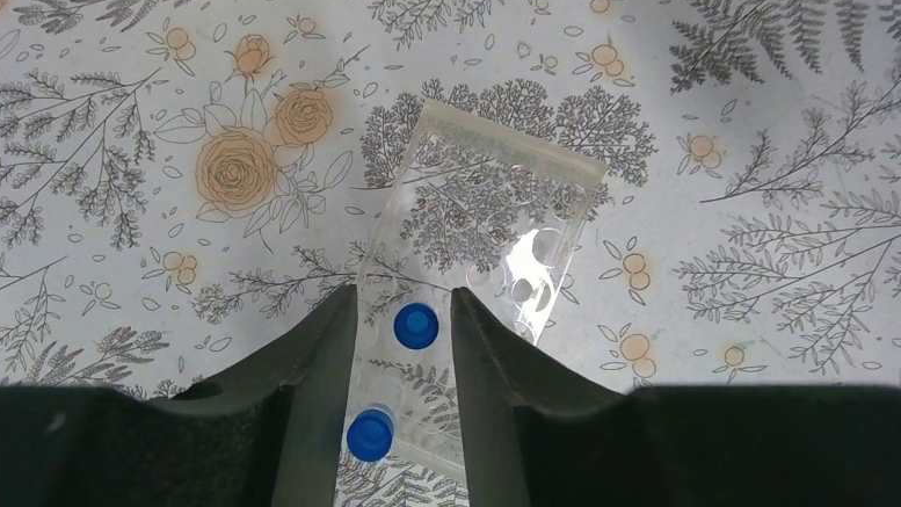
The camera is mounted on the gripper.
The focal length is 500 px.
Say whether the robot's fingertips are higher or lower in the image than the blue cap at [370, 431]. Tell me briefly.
The robot's fingertips are higher in the image.
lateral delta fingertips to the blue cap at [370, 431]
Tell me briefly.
Best guess: 9 mm to the left.
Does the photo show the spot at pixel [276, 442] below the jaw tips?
Yes.
